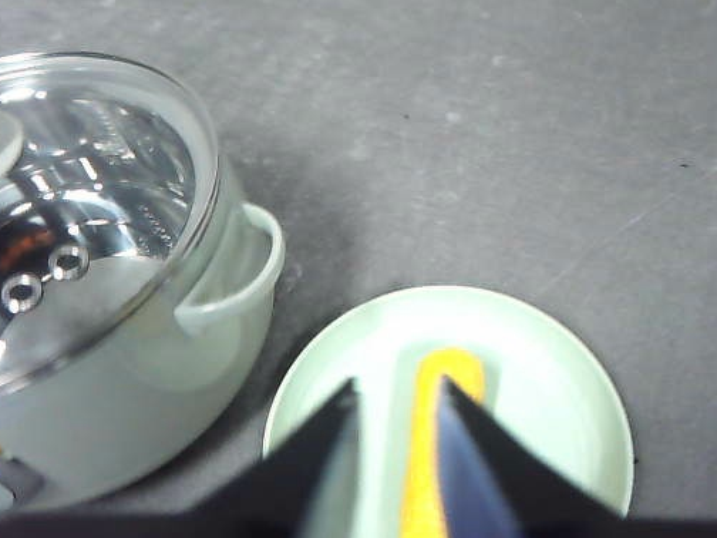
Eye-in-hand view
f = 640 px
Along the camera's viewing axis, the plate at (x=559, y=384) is 37 centimetres out.
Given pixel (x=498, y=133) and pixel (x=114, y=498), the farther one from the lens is pixel (x=498, y=133).
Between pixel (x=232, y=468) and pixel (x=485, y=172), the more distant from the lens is pixel (x=485, y=172).
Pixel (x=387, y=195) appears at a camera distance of 49 centimetres.
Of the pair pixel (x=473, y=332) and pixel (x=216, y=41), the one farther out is pixel (x=216, y=41).
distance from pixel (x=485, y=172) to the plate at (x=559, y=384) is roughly 19 centimetres
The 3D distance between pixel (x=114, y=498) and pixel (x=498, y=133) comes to 38 centimetres.
